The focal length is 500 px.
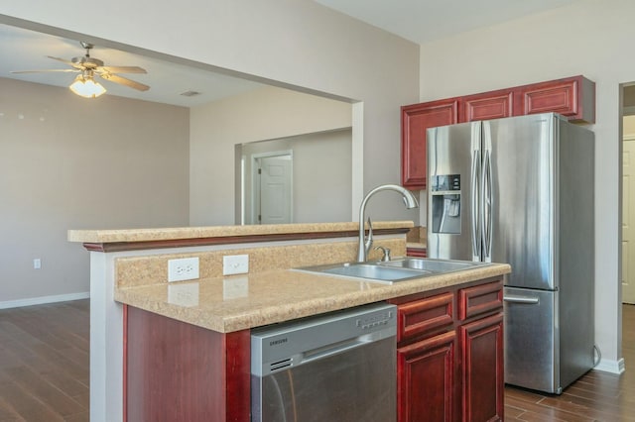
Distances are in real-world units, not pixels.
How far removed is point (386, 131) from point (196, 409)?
11.4ft

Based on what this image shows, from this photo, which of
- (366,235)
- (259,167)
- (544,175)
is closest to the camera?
(366,235)

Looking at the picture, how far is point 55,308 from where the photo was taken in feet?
19.0

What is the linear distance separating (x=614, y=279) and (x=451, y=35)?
246cm

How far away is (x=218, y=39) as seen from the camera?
126 inches

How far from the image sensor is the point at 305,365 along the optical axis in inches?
55.3

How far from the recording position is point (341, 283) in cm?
184

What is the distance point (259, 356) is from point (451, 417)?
43.7 inches

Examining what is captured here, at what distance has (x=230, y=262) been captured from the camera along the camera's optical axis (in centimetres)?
200

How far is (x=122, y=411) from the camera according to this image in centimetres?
173

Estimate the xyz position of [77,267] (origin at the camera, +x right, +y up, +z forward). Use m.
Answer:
(-3.06, -0.73, 6.37)

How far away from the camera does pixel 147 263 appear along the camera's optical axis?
176cm

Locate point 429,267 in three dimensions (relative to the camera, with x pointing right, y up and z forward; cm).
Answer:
(57, -29, 256)

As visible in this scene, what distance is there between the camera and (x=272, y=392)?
1324mm

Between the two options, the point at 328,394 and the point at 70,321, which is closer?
the point at 328,394

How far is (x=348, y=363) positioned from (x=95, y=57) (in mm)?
4584

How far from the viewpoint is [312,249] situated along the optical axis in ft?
7.69

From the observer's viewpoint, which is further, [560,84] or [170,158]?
[170,158]

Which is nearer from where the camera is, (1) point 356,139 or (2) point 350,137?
(1) point 356,139

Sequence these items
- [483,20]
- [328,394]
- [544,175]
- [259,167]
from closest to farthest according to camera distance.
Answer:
[328,394]
[544,175]
[483,20]
[259,167]

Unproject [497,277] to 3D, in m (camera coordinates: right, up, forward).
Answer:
(0.84, -0.31, 2.34)

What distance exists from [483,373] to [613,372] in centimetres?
195

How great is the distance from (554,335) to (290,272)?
1.99 meters
